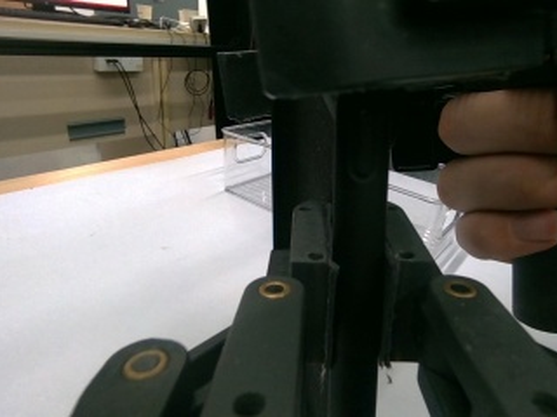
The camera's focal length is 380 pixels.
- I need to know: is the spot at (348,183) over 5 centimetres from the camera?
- yes
